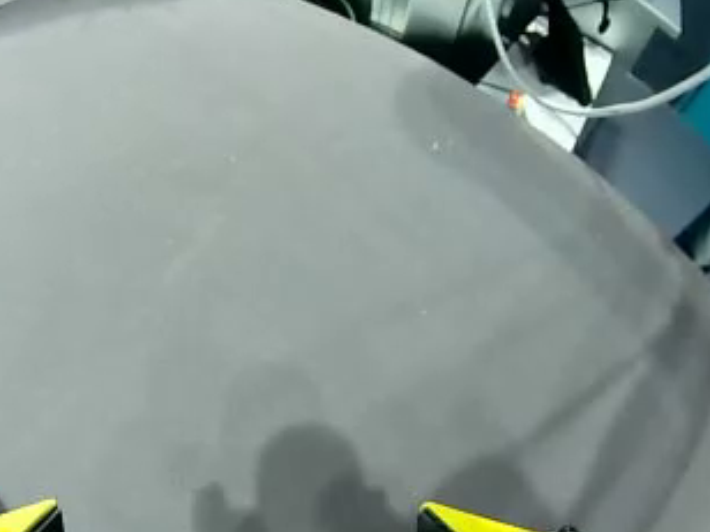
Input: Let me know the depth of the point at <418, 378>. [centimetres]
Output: Estimated at 35.7 cm.
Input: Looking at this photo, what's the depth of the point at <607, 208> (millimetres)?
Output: Looks like 475 mm.
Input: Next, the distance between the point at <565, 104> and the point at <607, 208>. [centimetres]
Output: Just about 52.8 cm.
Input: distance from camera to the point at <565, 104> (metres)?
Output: The point at <565, 104> sits about 0.899 m away.
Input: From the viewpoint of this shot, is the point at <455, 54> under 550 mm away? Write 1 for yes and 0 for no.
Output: 0
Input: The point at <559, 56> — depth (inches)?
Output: 36.3 in, roughly.
